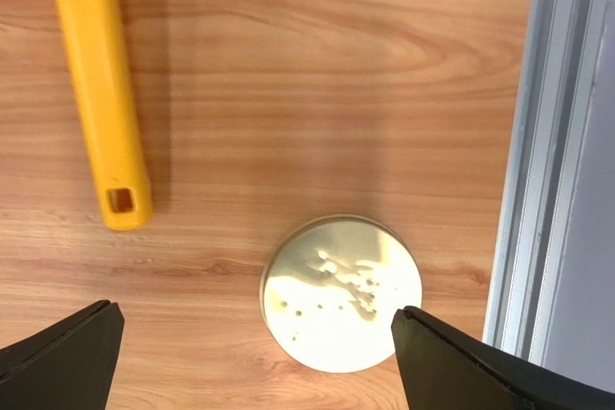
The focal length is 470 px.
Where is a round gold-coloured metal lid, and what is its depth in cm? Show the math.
Pixel: (340, 279)
Edge pixels: (300, 362), (377, 223)
Span in pixels = √((377 − 300)² + (362 − 223)²) = 159 px
Actual span ≈ 8.3 cm
Distance from the camera = focal length × actual span / span in pixels = 470 × 8.3 / 159 = 24.5 cm
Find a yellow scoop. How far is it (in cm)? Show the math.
Pixel: (93, 36)
Edge pixels: (79, 117), (134, 106)
Span in pixels = √((134 − 79)² + (117 − 106)²) = 56 px
Actual span ≈ 2.4 cm
Distance from the camera = focal length × actual span / span in pixels = 470 × 2.4 / 56 = 20.1 cm
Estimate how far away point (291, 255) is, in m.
0.239
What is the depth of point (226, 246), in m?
0.247
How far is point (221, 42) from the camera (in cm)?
22.4
